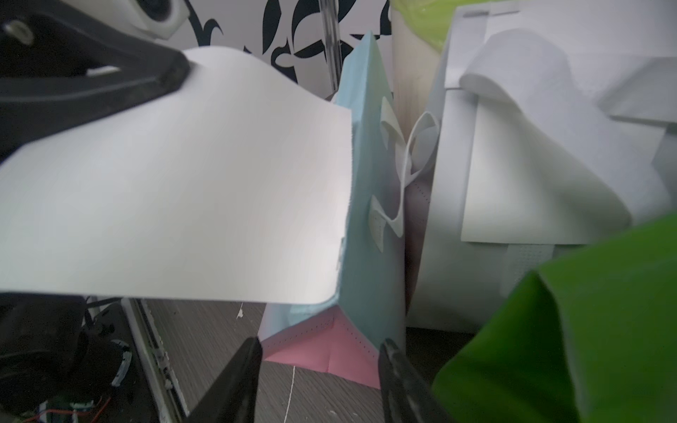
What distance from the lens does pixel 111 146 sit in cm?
7.3

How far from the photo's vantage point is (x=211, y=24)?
48.8 cm

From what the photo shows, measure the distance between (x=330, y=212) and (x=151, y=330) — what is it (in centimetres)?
39.4

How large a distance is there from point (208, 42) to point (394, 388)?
0.634 m

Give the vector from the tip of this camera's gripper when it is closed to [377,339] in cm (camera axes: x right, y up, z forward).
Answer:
(2.3, -0.5, 1.6)

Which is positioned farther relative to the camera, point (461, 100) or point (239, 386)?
point (461, 100)

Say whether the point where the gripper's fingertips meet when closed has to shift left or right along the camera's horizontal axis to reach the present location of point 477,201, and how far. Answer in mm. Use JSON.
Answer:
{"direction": "right", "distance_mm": 92}

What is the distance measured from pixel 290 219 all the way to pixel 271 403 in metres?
0.260

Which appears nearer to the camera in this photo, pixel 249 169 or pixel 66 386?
pixel 249 169

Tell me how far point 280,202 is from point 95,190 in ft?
0.175

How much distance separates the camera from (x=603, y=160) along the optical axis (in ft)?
0.266

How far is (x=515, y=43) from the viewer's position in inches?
3.97

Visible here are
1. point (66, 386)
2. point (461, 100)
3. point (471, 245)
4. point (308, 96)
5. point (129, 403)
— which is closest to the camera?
point (308, 96)

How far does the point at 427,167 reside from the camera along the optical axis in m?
0.177

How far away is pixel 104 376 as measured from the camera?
0.943 ft

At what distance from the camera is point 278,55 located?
610 millimetres

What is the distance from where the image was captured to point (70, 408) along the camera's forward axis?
0.261m

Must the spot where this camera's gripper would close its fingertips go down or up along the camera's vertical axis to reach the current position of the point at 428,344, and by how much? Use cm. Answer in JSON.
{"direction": "down", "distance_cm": 8.6}

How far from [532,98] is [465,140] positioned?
0.048 metres

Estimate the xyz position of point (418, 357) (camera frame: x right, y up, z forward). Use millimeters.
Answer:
(102, -147, 259)

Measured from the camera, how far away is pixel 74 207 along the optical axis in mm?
65

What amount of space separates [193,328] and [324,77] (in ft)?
2.311

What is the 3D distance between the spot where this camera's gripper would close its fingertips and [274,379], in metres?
0.226

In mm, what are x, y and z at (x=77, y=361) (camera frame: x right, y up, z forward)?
(-273, -153, 261)

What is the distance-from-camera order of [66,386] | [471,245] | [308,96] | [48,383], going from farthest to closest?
[66,386] > [48,383] > [471,245] > [308,96]

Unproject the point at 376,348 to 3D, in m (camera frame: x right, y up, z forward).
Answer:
(0.023, -0.057, 0.108)

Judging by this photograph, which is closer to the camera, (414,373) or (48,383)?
(414,373)
